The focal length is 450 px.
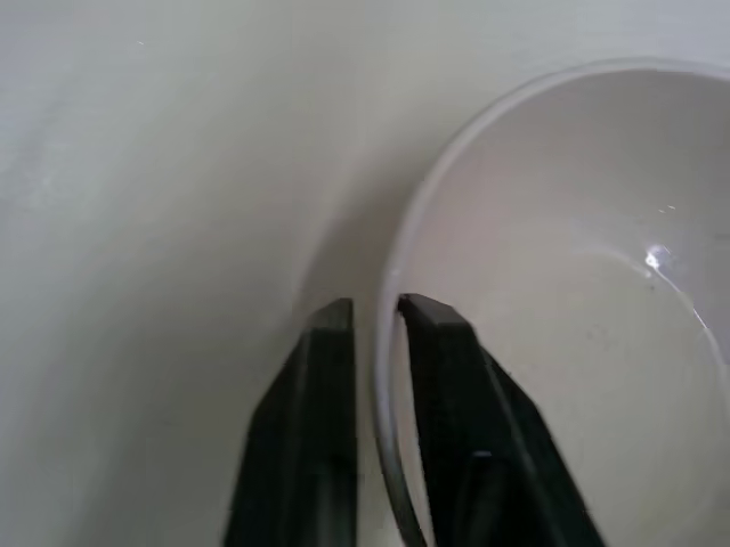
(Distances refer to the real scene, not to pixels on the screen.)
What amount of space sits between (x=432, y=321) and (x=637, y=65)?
68 mm

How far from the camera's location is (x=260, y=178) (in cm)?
13.6

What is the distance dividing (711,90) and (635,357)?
72 millimetres

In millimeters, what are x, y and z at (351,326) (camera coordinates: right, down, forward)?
(-1, 9, 79)

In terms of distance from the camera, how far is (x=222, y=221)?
0.130 m

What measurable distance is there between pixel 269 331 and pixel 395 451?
5.8cm

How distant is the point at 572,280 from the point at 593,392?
32 mm

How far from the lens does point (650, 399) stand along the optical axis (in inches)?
5.03

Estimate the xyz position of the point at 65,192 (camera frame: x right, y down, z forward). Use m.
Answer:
(-0.083, -0.023, 0.127)

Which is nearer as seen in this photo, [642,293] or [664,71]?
[664,71]

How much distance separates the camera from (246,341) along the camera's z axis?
0.397ft

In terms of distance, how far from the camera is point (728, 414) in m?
0.130

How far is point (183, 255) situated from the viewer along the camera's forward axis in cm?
12.6

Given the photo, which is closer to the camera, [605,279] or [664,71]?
[664,71]

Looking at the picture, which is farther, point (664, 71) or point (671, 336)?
point (671, 336)

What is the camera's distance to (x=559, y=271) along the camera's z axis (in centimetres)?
12.8

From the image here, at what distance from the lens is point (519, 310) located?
0.123 m

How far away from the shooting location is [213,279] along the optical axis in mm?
125

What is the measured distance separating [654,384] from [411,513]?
0.312 ft

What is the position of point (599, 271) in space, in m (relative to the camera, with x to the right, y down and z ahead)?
(0.070, 0.000, 0.130)

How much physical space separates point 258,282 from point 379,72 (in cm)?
8.3
